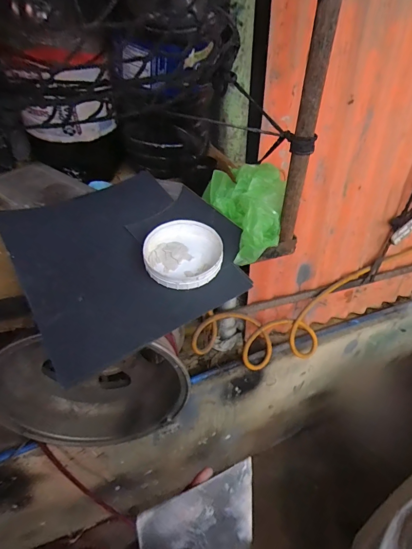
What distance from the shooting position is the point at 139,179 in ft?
1.686

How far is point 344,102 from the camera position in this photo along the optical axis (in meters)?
0.724

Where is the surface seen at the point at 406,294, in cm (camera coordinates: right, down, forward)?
(75.4, 7.6, 122.6)

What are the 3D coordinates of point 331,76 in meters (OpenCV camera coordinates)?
(0.267, -0.420, 0.692)

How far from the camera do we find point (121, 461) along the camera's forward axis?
107.2 cm

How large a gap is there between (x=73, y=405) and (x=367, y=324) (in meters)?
0.946

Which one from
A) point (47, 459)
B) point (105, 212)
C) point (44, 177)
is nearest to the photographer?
point (105, 212)

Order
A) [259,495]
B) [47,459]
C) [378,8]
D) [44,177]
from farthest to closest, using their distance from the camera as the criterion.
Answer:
1. [259,495]
2. [47,459]
3. [378,8]
4. [44,177]

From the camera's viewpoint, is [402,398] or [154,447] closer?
[154,447]

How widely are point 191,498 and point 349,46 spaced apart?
32.41 inches

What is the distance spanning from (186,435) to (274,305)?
0.558m

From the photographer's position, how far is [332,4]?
11.49 inches

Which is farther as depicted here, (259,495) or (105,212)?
(259,495)

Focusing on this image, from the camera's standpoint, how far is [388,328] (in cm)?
116.5

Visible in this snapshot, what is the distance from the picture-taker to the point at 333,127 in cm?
74.9

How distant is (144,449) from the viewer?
43.03 inches

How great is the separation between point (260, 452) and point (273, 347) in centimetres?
72.0

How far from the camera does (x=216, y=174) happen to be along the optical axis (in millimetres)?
480

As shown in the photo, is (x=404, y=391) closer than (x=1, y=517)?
No

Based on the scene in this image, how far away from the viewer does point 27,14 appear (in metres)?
0.441

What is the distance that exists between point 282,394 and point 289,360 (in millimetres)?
208

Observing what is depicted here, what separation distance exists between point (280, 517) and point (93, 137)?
1507 mm

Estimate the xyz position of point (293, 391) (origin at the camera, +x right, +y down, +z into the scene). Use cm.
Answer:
(31.9, 42.5, 119.0)
